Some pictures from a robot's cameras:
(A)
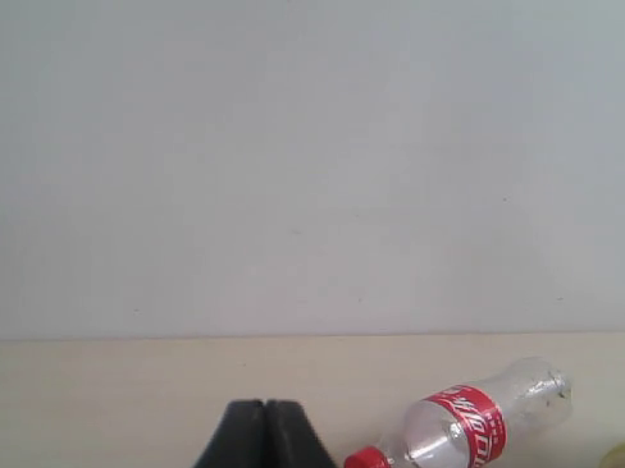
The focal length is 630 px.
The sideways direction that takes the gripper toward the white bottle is right.
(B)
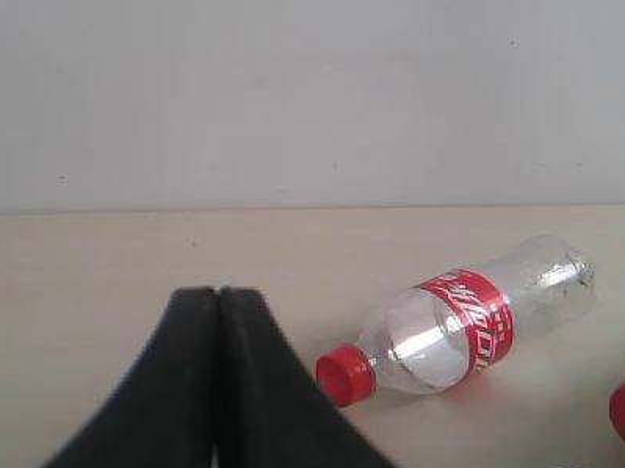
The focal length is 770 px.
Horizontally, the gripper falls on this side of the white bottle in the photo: left
